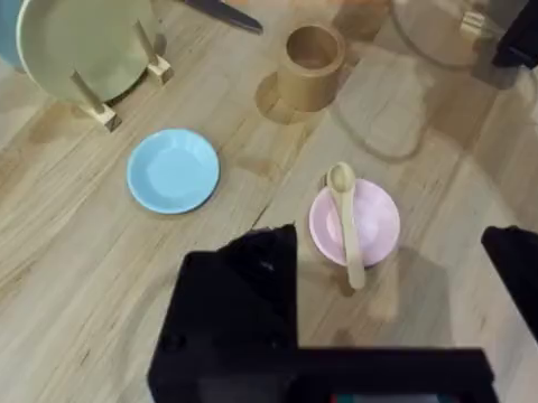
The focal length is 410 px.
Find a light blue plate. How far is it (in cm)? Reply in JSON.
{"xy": [173, 171], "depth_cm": 36.3}
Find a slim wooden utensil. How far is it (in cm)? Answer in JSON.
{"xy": [345, 219], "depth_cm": 34.7}
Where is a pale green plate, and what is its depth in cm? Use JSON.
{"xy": [83, 39], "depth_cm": 31.5}
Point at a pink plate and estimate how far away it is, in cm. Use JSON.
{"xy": [374, 225], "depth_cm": 35.7}
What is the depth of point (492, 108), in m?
0.405
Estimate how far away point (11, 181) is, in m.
0.355
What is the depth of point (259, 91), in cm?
39.5
